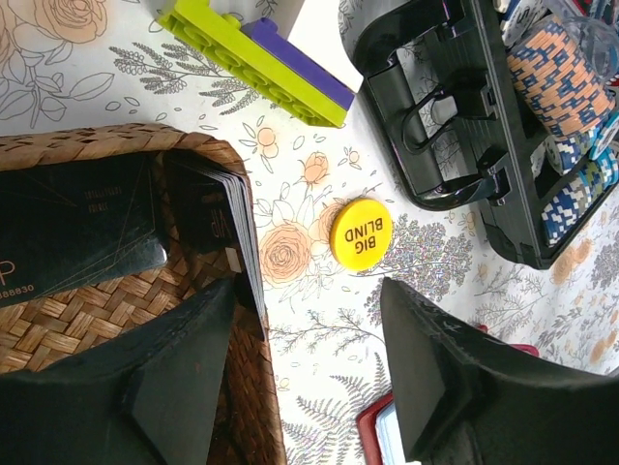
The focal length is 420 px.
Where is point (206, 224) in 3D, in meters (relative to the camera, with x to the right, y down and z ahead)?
(-0.042, -0.003, 0.171)

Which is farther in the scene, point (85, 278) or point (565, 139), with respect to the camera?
point (565, 139)

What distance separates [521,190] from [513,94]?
67mm

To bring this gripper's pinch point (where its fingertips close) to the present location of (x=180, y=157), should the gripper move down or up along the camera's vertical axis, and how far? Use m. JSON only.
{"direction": "up", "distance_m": 0.051}

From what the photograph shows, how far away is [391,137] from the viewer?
0.860 ft

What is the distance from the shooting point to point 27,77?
17.1 cm

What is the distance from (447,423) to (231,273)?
0.364 feet

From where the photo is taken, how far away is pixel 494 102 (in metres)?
0.25

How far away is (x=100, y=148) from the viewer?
130mm

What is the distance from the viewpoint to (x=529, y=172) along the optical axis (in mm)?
289

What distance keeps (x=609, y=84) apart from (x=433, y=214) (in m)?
0.16

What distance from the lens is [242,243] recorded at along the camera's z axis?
0.15 m

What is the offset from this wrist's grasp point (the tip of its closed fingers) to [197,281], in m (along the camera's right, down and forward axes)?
(-0.057, 0.005, 0.064)

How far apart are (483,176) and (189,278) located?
201 mm

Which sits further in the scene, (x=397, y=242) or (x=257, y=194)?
(x=397, y=242)

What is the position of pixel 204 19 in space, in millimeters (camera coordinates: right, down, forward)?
(-44, -88, 173)

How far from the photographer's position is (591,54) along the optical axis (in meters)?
0.25

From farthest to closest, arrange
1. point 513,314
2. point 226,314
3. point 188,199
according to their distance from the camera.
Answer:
point 513,314 → point 188,199 → point 226,314

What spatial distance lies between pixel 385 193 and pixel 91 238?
0.19 metres

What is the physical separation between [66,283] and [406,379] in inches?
6.07

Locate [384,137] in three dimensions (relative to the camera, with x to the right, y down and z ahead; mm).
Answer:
(48, -61, 264)

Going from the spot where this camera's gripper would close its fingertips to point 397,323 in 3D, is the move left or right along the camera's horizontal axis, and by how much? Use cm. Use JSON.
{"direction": "right", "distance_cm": 2.6}

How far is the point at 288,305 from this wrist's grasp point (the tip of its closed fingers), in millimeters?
125

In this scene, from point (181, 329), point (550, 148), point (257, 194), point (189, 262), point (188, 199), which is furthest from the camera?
point (550, 148)

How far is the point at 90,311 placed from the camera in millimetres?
203

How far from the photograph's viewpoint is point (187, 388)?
3.66 inches

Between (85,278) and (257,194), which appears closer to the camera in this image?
(85,278)
